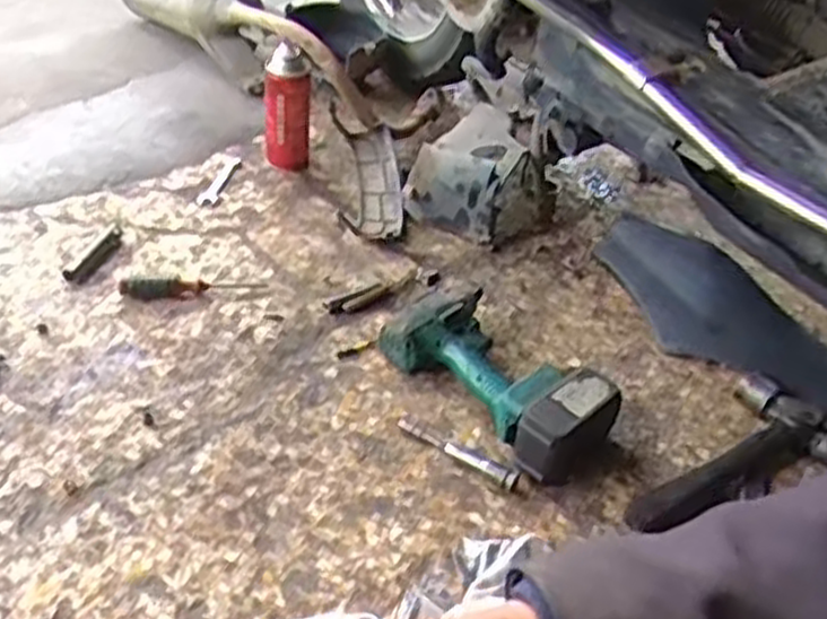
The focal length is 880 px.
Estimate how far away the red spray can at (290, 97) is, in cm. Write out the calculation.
Opposite edges: (287, 40), (287, 170)
Physical span ≈ 17.3 cm
Span in pixels = 170 - 40 = 130 px
Distance from the camera = focal length * physical span / span in pixels = 880 * 17.3 / 130 = 117.1 cm
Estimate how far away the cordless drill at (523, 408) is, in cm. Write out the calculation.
Opposite edges: (414, 303), (595, 450)
Physical span ≈ 24.5 cm
Span in pixels = sqrt((595 - 414)^2 + (450 - 303)^2) = 233 px
Distance from the camera = focal length * physical span / span in pixels = 880 * 24.5 / 233 = 92.5 cm
